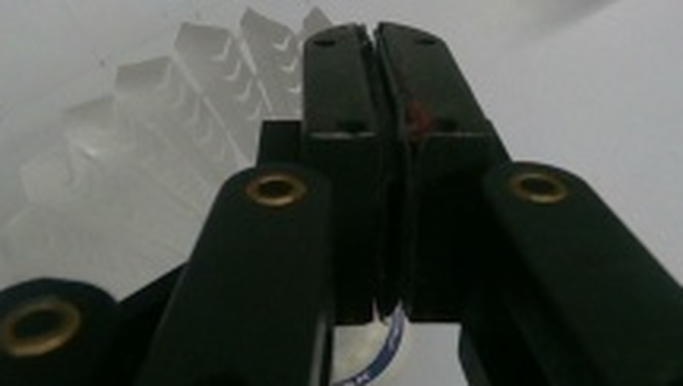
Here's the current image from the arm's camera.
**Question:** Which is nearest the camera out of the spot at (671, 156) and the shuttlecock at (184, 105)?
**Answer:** the shuttlecock at (184, 105)

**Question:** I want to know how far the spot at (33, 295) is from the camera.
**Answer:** about 6 centimeters

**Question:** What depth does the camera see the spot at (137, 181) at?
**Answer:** about 16 centimeters

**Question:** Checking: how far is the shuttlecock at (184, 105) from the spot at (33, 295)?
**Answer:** about 11 centimeters

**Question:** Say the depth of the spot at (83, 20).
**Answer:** about 19 centimeters

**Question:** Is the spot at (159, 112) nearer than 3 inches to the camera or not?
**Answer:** no

